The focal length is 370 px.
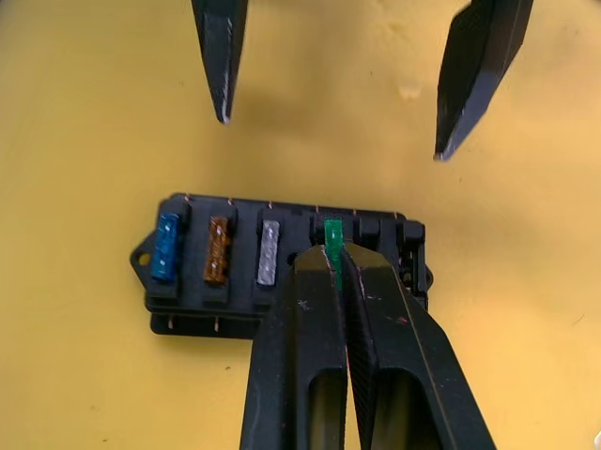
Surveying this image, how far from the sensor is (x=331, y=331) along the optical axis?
0.063 m

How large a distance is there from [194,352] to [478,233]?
0.123 metres

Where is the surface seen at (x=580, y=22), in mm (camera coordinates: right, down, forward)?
(156, -113, 207)

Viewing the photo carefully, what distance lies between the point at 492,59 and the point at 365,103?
0.205 feet

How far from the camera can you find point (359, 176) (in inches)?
6.25

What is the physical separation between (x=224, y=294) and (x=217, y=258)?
1.2cm

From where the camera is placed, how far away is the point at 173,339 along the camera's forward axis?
0.130 metres

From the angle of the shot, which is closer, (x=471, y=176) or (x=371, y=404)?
(x=371, y=404)

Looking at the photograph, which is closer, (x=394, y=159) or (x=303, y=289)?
(x=303, y=289)

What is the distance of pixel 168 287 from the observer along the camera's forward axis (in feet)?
0.385

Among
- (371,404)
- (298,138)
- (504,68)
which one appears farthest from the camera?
(298,138)

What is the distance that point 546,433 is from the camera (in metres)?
0.138

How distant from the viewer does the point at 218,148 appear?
6.01 inches

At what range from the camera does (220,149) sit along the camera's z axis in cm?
15.3

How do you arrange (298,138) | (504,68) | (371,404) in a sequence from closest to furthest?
(371,404), (504,68), (298,138)

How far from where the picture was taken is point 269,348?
0.063m

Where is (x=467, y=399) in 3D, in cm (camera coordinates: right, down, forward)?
(2.5, 2.7, 5.6)

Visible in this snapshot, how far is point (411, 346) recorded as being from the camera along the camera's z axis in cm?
6.1

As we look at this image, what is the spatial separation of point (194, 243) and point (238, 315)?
0.028 metres

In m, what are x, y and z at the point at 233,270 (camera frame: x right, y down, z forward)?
(-0.023, 0.016, 0.123)

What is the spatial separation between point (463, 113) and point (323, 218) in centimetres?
5.9

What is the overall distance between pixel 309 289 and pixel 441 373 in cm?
2.6
